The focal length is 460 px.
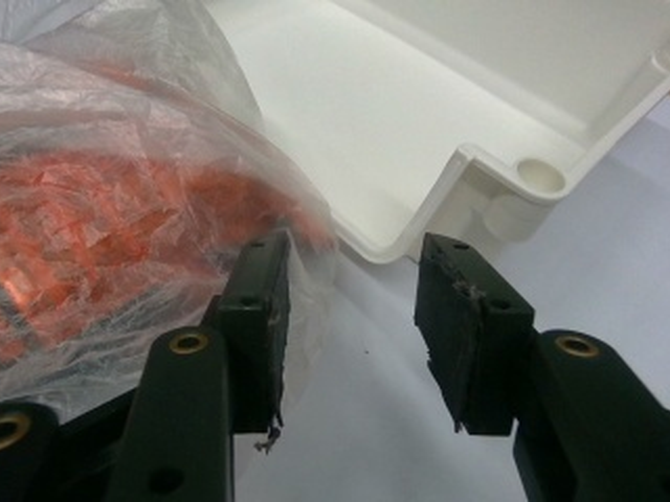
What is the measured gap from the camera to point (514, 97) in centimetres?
31.1

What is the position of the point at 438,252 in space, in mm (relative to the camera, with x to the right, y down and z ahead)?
(22, 0, 97)

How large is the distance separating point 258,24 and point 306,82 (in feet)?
0.253

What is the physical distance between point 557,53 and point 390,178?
0.461ft

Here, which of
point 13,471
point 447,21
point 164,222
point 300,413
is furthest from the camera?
point 447,21

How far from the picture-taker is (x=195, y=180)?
5.85 inches

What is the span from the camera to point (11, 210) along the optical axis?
0.126 meters

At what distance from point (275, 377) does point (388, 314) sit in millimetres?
130

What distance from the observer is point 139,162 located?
0.472ft

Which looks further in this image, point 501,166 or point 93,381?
point 501,166

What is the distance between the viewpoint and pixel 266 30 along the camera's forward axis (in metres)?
0.327

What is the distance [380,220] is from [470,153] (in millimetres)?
88

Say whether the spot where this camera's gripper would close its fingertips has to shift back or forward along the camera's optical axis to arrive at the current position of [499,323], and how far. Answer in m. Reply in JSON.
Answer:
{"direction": "back", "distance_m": 0.038}

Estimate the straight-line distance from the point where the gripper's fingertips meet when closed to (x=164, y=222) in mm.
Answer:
66

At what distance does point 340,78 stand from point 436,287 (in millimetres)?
241

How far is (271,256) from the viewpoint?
0.096 metres

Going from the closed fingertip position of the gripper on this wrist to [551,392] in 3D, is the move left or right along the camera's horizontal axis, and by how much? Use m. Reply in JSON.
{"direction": "right", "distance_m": 0.027}

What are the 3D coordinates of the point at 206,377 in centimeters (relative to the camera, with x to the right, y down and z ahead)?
(-1.8, 1.8, 6.3)

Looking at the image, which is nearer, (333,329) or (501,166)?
(501,166)

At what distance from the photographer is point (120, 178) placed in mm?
140

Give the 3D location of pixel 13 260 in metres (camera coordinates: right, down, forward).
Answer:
(-0.090, 0.003, 0.122)

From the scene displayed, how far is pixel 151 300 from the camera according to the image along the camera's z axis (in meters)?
0.135

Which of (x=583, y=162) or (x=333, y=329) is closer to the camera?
(x=583, y=162)

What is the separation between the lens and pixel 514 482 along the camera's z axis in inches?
6.73

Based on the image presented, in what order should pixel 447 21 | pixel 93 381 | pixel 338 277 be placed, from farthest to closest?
pixel 447 21, pixel 338 277, pixel 93 381

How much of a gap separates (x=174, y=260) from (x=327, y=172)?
12.4cm

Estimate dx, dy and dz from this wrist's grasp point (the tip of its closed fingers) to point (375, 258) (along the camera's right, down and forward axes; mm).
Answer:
(14, -3, 78)
